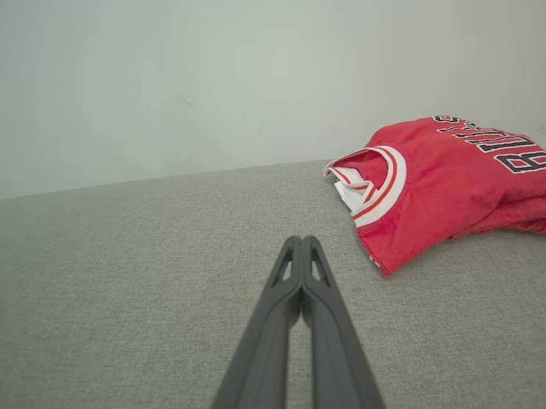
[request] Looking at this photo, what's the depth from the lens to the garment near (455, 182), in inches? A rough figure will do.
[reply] The depth is 9 in.
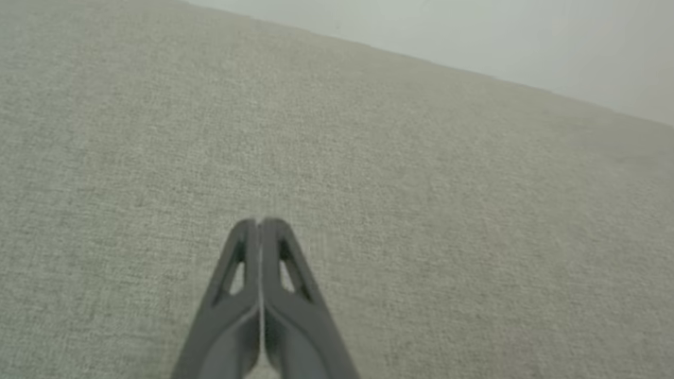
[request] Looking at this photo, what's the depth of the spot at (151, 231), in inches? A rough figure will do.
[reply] The depth is 7 in.
